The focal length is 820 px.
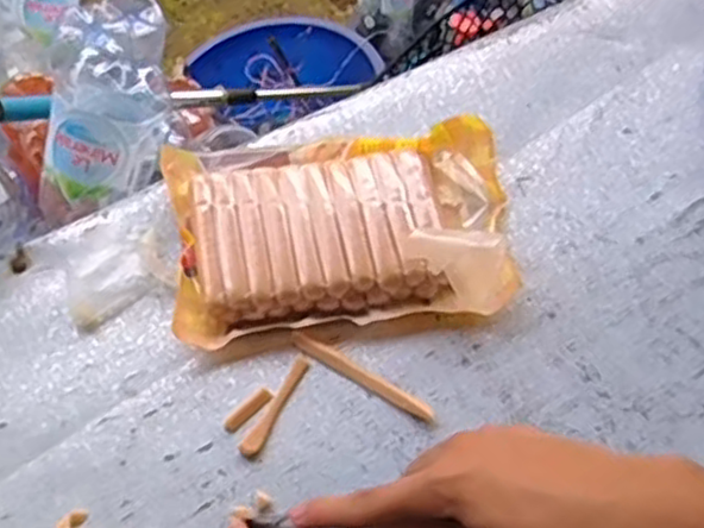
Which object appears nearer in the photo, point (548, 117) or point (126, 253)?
point (126, 253)

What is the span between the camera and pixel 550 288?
520 mm

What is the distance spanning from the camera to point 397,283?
0.50 metres

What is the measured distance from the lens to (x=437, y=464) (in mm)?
396

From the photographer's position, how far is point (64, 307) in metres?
0.51

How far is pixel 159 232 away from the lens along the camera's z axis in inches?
21.11

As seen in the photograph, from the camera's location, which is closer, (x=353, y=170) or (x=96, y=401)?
(x=96, y=401)

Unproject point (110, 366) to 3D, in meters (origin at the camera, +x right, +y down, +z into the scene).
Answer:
(-0.148, 0.063, 0.496)

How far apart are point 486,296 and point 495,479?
14.3 cm

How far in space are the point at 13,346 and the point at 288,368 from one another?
172 mm

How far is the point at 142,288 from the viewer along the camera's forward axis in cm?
51.7

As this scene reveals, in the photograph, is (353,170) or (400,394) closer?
(400,394)

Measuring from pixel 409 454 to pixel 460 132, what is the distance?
0.706 feet

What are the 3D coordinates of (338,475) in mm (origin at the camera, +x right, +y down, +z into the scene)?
(-8, 119, 463)

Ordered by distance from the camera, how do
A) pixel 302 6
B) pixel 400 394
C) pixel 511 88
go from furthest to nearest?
pixel 302 6
pixel 511 88
pixel 400 394

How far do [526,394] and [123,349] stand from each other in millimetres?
245

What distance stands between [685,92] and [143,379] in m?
0.42

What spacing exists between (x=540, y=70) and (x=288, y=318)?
0.867ft

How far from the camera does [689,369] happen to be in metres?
0.49

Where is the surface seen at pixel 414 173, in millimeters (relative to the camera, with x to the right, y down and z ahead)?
(40, -58, 527)

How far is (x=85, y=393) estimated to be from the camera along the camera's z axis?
48.8cm

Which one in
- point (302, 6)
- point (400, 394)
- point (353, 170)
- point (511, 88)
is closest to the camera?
point (400, 394)

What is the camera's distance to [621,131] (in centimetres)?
57.9
